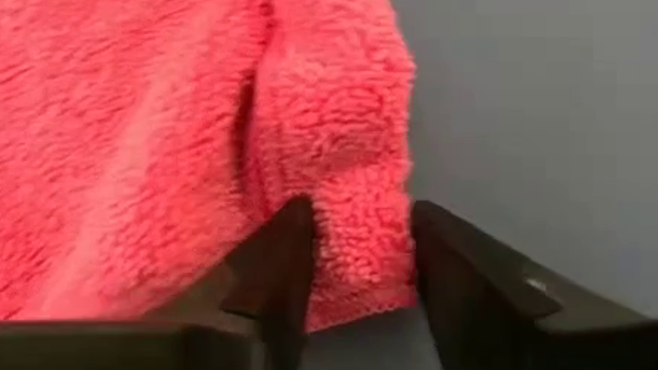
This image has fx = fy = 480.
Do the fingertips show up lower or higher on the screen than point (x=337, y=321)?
higher
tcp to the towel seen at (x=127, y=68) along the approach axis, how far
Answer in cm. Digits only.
2.7
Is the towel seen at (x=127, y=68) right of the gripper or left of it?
left
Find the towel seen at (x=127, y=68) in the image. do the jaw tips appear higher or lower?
lower
